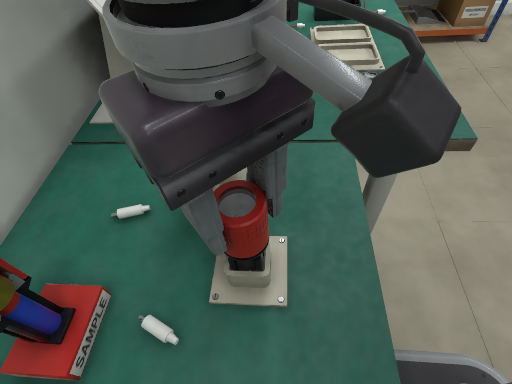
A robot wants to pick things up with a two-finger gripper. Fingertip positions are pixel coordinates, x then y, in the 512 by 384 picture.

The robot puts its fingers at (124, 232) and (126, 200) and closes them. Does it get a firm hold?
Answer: Yes

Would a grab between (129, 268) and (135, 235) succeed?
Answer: No

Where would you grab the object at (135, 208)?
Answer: [[132, 203], [132, 224]]

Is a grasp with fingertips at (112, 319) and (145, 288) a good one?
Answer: No

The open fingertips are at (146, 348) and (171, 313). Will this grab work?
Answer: Yes

